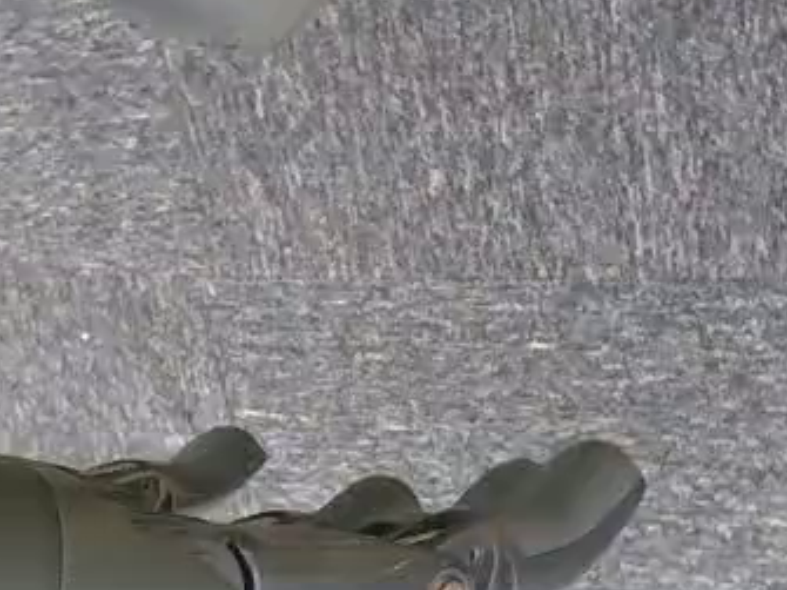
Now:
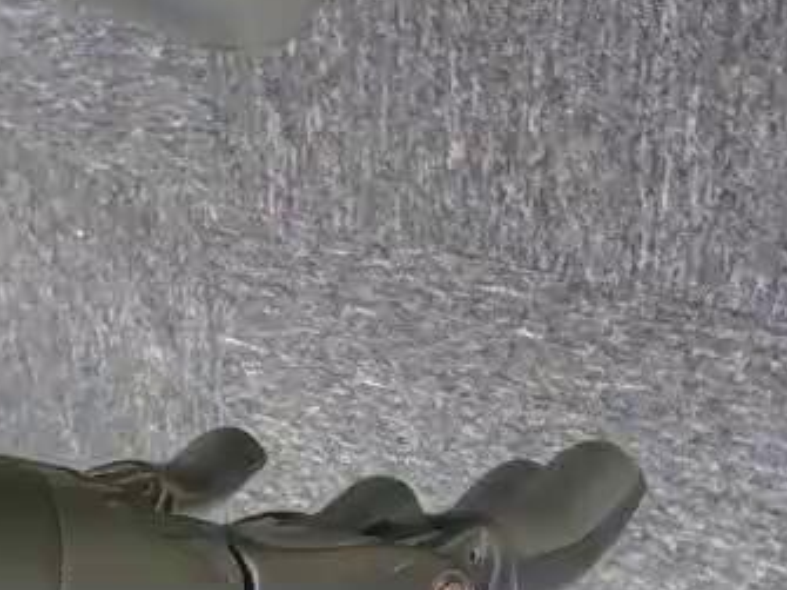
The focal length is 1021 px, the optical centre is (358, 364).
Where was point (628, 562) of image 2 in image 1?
[685, 561]
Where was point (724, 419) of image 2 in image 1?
[753, 392]
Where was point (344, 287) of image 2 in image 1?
[351, 336]
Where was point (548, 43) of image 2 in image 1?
[505, 54]
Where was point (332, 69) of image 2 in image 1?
[302, 123]
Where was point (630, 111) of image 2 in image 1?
[598, 103]
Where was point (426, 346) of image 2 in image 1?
[442, 379]
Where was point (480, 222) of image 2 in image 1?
[472, 243]
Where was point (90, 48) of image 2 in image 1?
[68, 152]
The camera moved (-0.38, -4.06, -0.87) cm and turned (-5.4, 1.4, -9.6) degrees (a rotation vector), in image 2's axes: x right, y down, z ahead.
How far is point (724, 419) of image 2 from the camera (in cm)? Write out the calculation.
Same point in image 1: (753, 392)
Lens distortion: small
Corrected for the turn = (753, 392) rotated by (5.4, -1.4, 9.6) degrees = (722, 359)
Disparity in y = 359 - 419 = -60 px
Pixels from centre = 359 - 364 = -5 px
Depth = (focal length · move down - pixels from centre · move ahead) / disparity = (1021 · (-4.06) - (-5) · (-0.87)) / (-60) = (-4145.26 - 4.35) / (-60) = -4149.61 / (-60) = 69.2 cm
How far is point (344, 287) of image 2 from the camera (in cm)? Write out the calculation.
Same point in image 1: (351, 336)
Lens distortion: small
Corrected for the turn = (351, 336) rotated by (5.4, -1.4, 9.6) degrees = (339, 237)
Disparity in y = 237 - 287 = -50 px
Pixels from centre = 237 - 364 = -127 px
Depth = (focal length · move down - pixels from centre · move ahead) / disparity = (1021 · (-4.06) - (-127) · (-0.87)) / (-50) = (-4145.26 - 110.49) / (-50) = -4255.75 / (-50) = 85.1 cm
